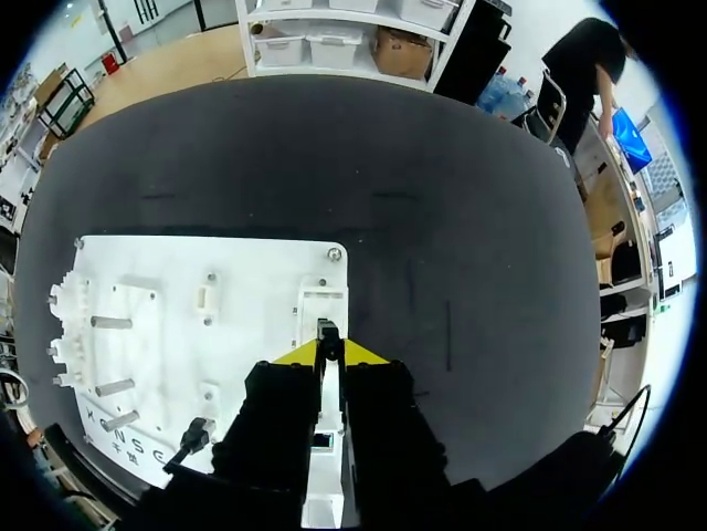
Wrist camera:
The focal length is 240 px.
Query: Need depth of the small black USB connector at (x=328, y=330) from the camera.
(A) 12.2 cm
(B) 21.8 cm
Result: A
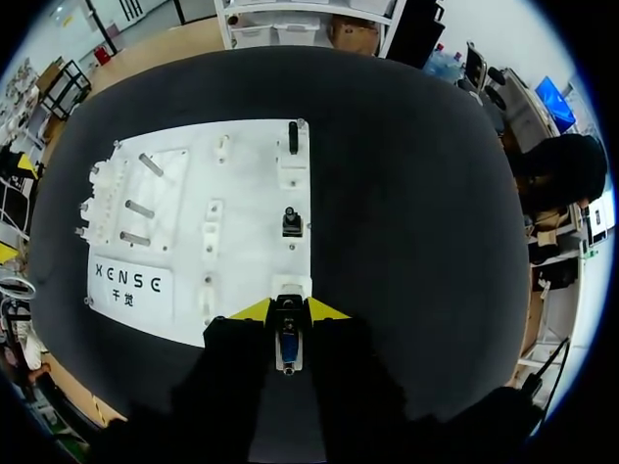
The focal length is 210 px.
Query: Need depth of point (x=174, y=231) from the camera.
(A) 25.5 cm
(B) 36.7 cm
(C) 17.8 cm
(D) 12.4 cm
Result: C
